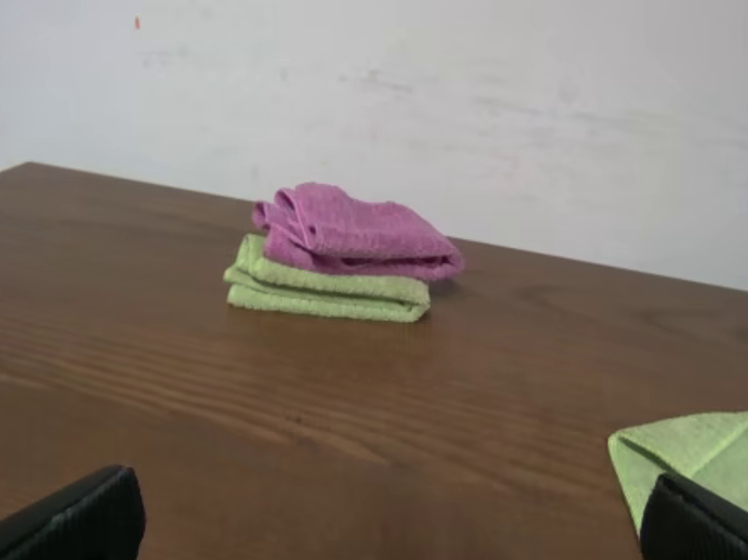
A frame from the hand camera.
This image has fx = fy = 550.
I want to know how far the cloth near (274, 287) is from the camera.
1. 43.7 cm
2. 21.8 cm
3. 87.6 cm
=> 1.
With respect to the gripper, is the purple towel near (338, 235) located on the left or on the right?
1. right
2. left
=> 2.
how far in front of the tool tip is the purple towel near (338, 235), along the approach
1. 33.0 cm
2. 16.3 cm
=> 1.
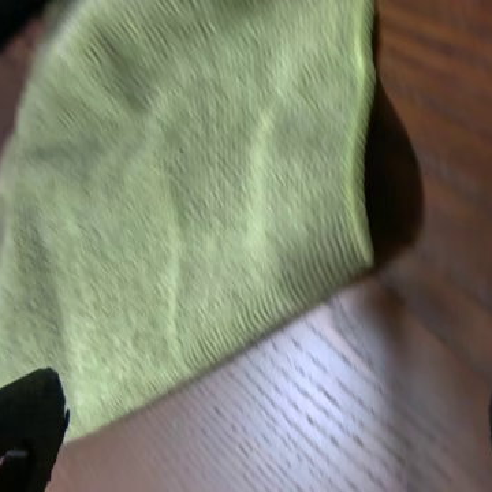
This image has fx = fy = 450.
I want to know how far the cloth near (174, 227) is from the camera.
1. 7.9 cm
2. 16.9 cm
3. 3.7 cm
=> 2.
With respect to the gripper, is the cloth near (174, 227) located on the left or on the right?
1. right
2. left
=> 2.
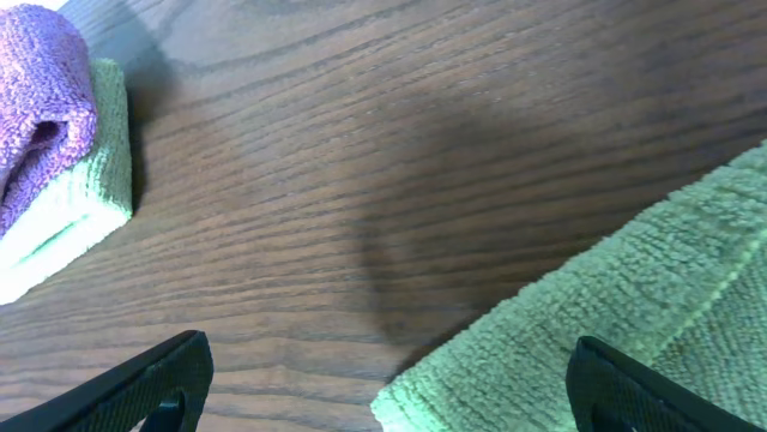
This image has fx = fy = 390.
I want to know how far the purple towel near (46, 96) is from the camera.
1. 31.9 cm
2. 8.8 cm
3. 4.7 cm
4. 16.8 cm
=> 4.
With respect to the gripper, is the cloth near (80, 209) located on the left or on the right?
1. right
2. left
=> 2.
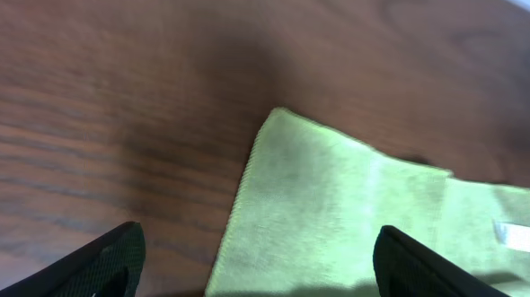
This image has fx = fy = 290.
I want to know how far the cloth near (325, 189) is from the camera.
1. 42.5 cm
2. 14.8 cm
3. 29.9 cm
4. 21.1 cm
=> 4.
With respect to the gripper, is the white tag near (517, 237) located on the left or on the right?
1. right
2. left
=> 1.
